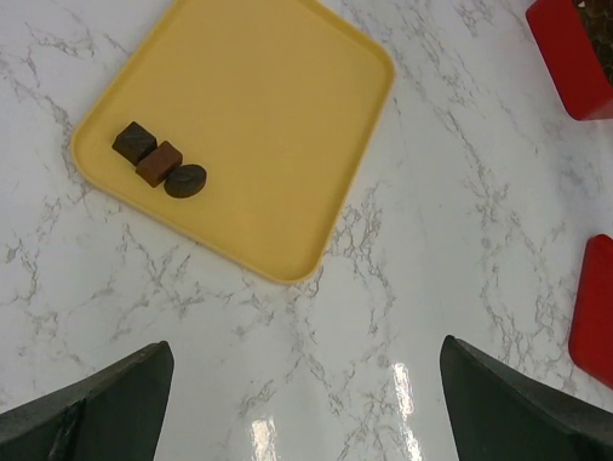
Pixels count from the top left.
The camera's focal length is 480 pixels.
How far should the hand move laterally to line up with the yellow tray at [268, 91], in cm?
3.6 cm left
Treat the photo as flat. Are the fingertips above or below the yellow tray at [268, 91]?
below
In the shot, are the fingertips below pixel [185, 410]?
no
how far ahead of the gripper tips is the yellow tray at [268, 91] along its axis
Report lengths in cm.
around 35.8 cm
